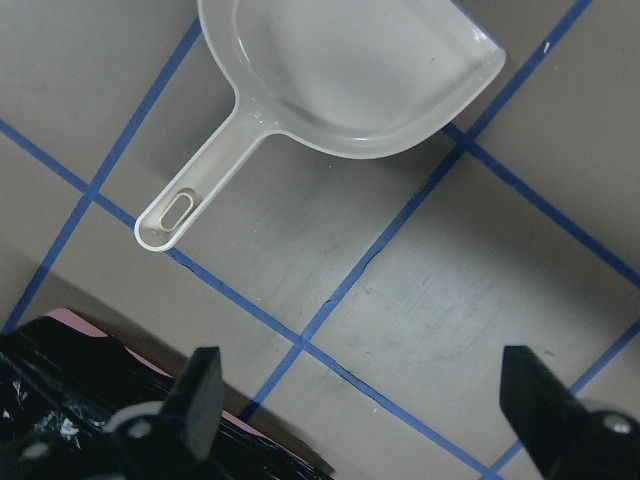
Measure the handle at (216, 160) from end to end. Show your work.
Physical size ≈ 12.6 cm
Edges: (143, 246), (258, 111)
Size in the image = √((258 - 143)² + (246 - 111)²) = 177 px
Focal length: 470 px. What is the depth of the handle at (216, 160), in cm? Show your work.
Depth = focal length × physical size / size in the image = 470 × 12.6 / 177 = 33.5 cm
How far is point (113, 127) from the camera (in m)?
0.406
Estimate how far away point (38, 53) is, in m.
0.395
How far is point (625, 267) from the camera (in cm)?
41.6
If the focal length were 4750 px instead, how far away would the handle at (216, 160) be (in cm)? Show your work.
Depth = focal length × physical size / size in the image = 4750 × 12.6 / 177 = 338.1 cm
